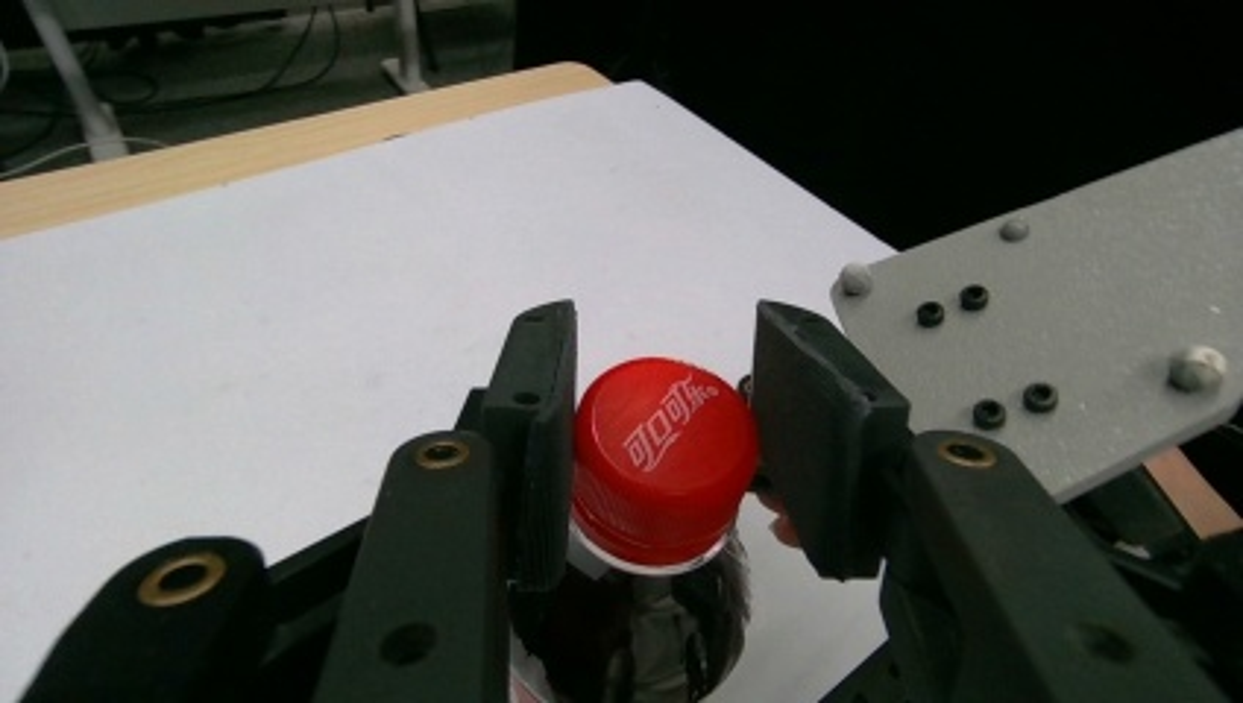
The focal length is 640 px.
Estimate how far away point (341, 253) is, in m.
0.413
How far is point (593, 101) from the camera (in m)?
0.598
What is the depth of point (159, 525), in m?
0.283
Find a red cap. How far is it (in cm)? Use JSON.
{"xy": [666, 446], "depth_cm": 10.0}
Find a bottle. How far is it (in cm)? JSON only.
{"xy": [637, 642], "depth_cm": 13.4}
